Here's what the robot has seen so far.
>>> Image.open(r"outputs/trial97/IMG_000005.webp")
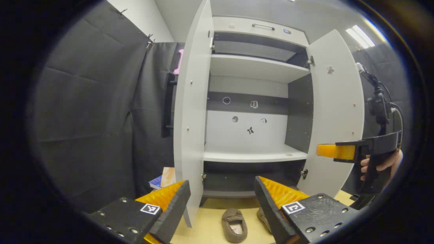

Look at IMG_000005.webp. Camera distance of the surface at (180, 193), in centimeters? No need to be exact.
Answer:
approx. 11 cm
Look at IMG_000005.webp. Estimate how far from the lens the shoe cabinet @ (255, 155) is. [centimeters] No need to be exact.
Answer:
approx. 50 cm
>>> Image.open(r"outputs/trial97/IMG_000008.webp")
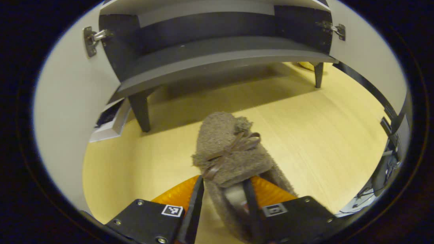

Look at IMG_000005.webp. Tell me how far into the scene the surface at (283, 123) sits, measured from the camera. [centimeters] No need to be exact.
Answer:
approx. 70 cm
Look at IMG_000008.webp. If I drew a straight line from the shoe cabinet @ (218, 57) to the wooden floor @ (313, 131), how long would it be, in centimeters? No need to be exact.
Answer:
approx. 21 cm
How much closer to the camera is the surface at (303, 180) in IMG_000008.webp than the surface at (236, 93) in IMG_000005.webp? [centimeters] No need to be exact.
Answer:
57 cm
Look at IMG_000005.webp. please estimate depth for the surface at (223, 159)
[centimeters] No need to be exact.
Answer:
approx. 45 cm
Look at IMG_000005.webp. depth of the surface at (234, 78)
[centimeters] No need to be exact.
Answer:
approx. 71 cm
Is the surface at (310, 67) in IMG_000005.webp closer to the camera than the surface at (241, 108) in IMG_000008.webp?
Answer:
no
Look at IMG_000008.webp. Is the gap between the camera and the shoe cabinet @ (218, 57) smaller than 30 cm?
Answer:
yes
